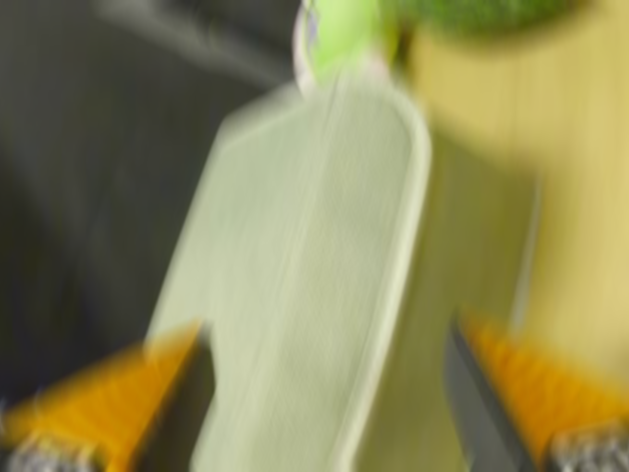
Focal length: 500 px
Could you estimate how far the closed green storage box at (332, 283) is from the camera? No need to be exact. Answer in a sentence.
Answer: I'd estimate 24 cm.
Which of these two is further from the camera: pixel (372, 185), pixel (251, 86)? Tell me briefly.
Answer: Pixel (251, 86).
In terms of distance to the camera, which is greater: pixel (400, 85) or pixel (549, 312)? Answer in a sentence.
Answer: Pixel (549, 312), it's more distant.
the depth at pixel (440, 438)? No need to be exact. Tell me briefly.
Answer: Maybe 27 cm.
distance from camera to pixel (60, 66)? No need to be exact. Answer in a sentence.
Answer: It's 88 cm away.
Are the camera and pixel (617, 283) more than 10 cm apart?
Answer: yes
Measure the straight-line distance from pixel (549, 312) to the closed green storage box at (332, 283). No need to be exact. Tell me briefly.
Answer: roughly 15 cm
